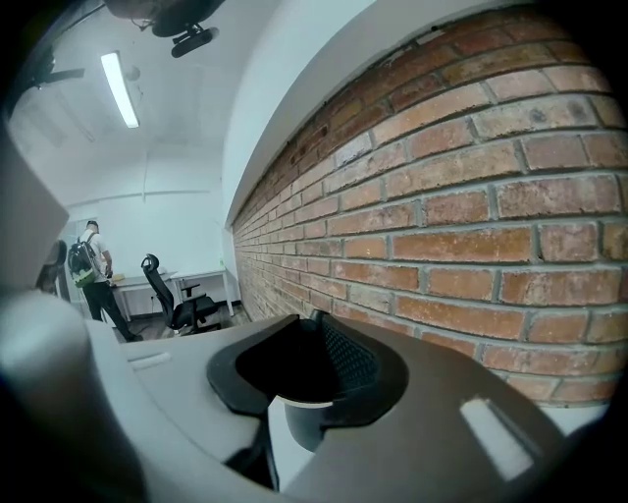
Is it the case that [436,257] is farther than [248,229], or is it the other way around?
[248,229]

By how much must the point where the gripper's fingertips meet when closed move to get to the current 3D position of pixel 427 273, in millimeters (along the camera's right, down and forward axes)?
(197, -8, 104)

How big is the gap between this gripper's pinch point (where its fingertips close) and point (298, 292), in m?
0.493

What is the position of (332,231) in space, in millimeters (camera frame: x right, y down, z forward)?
(49, -41, 392)

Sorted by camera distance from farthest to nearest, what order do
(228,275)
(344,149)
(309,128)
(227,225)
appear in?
(228,275)
(227,225)
(309,128)
(344,149)

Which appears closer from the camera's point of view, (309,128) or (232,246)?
(309,128)

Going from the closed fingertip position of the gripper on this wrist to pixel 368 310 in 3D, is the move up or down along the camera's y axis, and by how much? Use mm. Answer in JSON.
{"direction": "down", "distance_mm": 96}

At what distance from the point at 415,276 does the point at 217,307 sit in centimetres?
172.3

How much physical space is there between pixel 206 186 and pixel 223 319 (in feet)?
7.296

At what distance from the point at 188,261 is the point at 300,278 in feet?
7.759

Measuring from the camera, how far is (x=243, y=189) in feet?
2.816

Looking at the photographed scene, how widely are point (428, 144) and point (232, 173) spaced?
124.9 centimetres

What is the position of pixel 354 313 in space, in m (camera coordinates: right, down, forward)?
(0.104, 0.171, 0.350)

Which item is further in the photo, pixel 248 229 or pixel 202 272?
pixel 202 272

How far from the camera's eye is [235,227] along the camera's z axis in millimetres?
1873

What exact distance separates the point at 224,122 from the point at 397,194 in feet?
9.620

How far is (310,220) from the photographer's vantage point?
0.475m

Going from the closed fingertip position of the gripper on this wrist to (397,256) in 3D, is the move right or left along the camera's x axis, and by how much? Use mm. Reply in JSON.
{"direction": "right", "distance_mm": 163}

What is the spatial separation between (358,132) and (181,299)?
2557mm

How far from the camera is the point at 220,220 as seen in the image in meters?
2.277

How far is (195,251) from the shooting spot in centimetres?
201.2

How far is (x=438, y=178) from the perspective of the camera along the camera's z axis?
18.0 centimetres

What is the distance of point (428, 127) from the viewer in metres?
0.169

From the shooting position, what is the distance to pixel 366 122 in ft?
0.856

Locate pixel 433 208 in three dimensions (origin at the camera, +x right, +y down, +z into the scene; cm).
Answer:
(18.9, -6.0, 19.4)

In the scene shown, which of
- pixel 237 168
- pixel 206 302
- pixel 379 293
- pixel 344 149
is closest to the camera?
pixel 379 293

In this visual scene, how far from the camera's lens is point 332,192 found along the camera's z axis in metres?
0.378
